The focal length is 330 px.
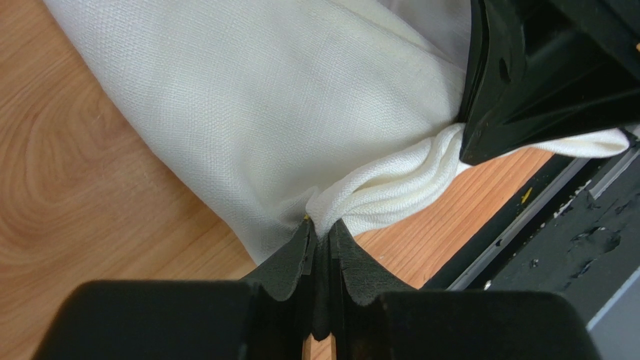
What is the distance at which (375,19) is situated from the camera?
14.8 centimetres

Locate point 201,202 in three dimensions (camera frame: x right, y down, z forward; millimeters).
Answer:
(-54, 9, 142)

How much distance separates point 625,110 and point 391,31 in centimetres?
9.6

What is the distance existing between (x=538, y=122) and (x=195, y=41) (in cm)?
14.3

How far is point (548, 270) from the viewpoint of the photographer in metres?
0.237

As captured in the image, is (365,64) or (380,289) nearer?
(380,289)

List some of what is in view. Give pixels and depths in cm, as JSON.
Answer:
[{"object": "napkin", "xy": [248, 113], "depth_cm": 13.8}]

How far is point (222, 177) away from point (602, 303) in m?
0.321

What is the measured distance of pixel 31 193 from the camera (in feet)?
0.392

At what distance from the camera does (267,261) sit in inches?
3.58

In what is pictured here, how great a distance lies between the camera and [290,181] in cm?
14.7

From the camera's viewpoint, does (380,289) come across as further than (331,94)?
No

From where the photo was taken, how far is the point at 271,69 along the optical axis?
13.7 centimetres

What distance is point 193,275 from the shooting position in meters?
0.148

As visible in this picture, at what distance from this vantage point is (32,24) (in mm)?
109

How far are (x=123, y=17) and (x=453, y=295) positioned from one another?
0.440 ft

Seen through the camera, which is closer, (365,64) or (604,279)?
(365,64)

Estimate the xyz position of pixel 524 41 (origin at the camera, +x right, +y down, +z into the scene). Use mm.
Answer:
(58, -41, 94)
